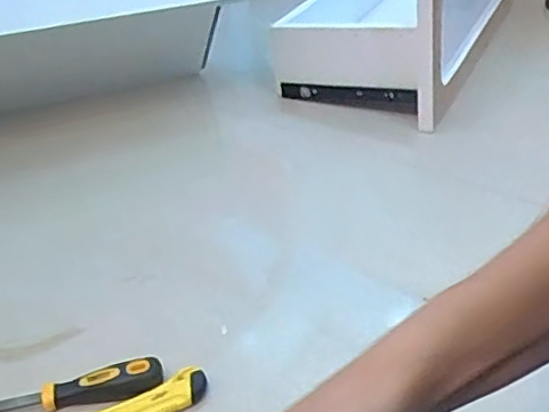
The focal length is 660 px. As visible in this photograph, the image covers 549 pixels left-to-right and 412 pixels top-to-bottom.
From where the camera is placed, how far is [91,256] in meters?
0.757

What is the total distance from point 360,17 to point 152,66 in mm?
520

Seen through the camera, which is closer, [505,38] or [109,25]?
[109,25]

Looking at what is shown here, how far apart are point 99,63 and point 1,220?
1.136ft

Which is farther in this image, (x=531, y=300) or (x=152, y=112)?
(x=152, y=112)

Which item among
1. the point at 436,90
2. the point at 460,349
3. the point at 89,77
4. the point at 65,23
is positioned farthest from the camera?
the point at 89,77

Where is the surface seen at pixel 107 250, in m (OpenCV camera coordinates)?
(-0.194, 0.052, 0.764)

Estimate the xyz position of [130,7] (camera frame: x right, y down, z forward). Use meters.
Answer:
(-0.197, -0.272, 0.897)

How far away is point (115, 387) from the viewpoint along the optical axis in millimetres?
585

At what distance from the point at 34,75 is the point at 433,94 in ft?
1.995

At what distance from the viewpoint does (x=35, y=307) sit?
0.702 meters

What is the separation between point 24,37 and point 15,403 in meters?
0.511

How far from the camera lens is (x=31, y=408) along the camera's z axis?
0.576 metres

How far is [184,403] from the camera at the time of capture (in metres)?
0.577

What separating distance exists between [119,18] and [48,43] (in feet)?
0.352

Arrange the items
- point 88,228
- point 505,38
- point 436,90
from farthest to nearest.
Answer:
point 505,38 → point 436,90 → point 88,228

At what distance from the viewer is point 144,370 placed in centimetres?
58.8

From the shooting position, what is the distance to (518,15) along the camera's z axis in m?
1.606

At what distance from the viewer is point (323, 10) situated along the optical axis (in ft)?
4.396

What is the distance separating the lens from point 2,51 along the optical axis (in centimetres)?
90.3

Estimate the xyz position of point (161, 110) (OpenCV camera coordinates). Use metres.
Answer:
(-0.200, -0.170, 1.159)

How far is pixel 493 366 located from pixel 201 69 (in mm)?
990

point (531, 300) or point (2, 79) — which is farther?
point (2, 79)
